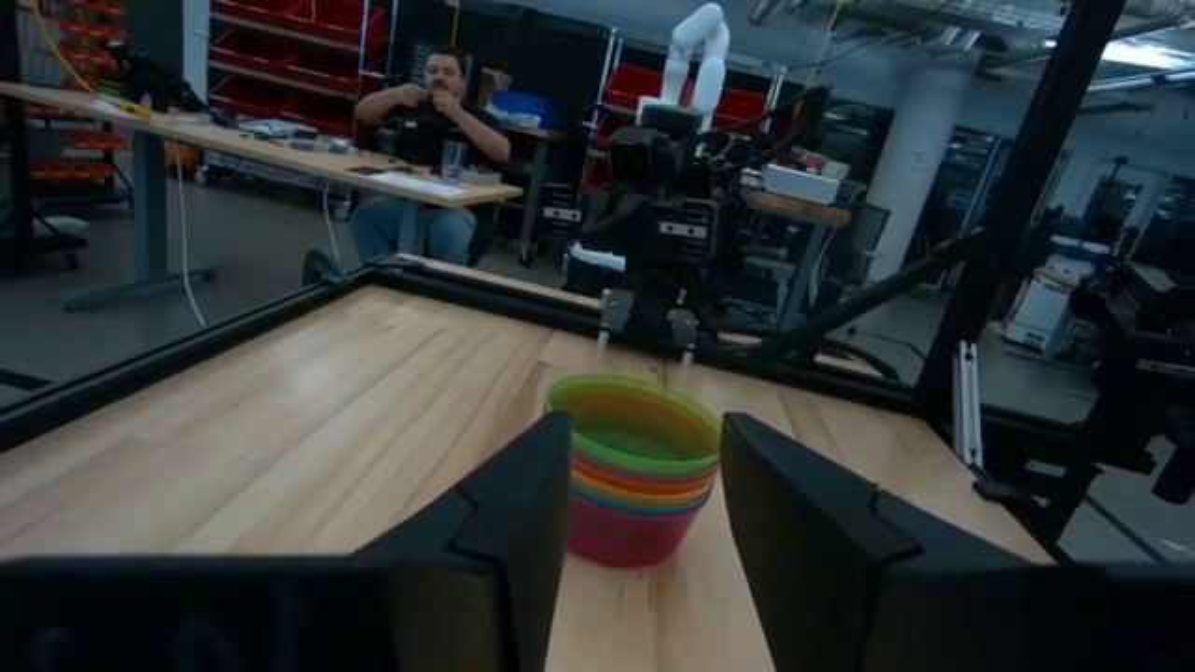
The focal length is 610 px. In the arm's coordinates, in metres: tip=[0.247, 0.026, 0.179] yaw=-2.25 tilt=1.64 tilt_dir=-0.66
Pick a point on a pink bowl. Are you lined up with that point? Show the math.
Pink bowl: at (624, 540)
Where the gripper would land, going straight down: below the image
Offset right in the image ≈ 0.040 m
Offset up in the image ≈ 0.213 m
Image right, in the arm's axes = (cos(yaw), sin(yaw)) = (cos(-2.25), sin(-2.25)) = (-0.628, -0.778)
Image up, in the arm's axes = (-sin(yaw), cos(yaw)) = (0.778, -0.628)
Move = offset right × image right + offset up × image up = 0.040 × (-0.628, -0.778) + 0.213 × (0.778, -0.628) = (0.141, -0.165) m
Target = tip + move = (0.247, 0.026) + (0.141, -0.165) = (0.388, -0.139) m
Length of the move = √(0.141² + (-0.165)²) = 0.217 m
Lined up (within 0.02 m)? 0.217 ≥ 0.02, so no
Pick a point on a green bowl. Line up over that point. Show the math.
Green bowl: at (645, 430)
Where the gripper would land, going straight down: below the image
Offset right in the image ≈ 0.049 m
Offset up in the image ≈ 0.299 m
Image right, in the arm's axes = (cos(yaw), sin(yaw)) = (cos(-2.25), sin(-2.25)) = (-0.628, -0.778)
Image up, in the arm's axes = (-sin(yaw), cos(yaw)) = (0.778, -0.628)
Move = offset right × image right + offset up × image up = 0.049 × (-0.628, -0.778) + 0.299 × (0.778, -0.628) = (0.202, -0.226) m
Target = tip + move = (0.247, 0.026) + (0.202, -0.226) = (0.449, -0.200) m
Length of the move = √(0.202² + (-0.226)²) = 0.303 m
Lined up before the move (within 0.02 m)? 0.303 ≥ 0.02, so no
